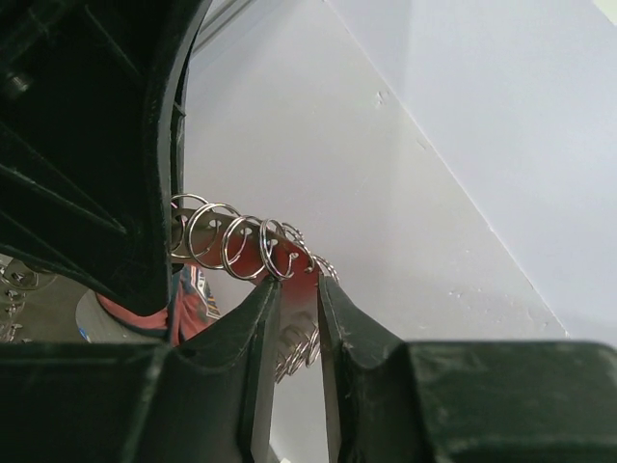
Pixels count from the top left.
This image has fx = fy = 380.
the camera and the point at 74,82 more than 14 cm apart?
A: No B: Yes
A
Is the distance from the camera to the point at 517,131 smaller than the distance from the camera to the point at 53,72?
A: No B: Yes
A
the point at 86,39 further from lens than the point at 301,449
A: No B: Yes
A
Is the point at 415,80 in excess of 100 cm from the lens?
A: No B: Yes
A
Along the viewing direction, how far away is the point at 397,105?
A: 71.8 cm B: 154.3 cm
A
What's the distance between the point at 517,131 and the point at 415,80?
A: 20.4 cm B: 9.9 cm
A
The point at 74,82 and the point at 397,105: distance?
A: 156.7 cm B: 71.2 cm
B
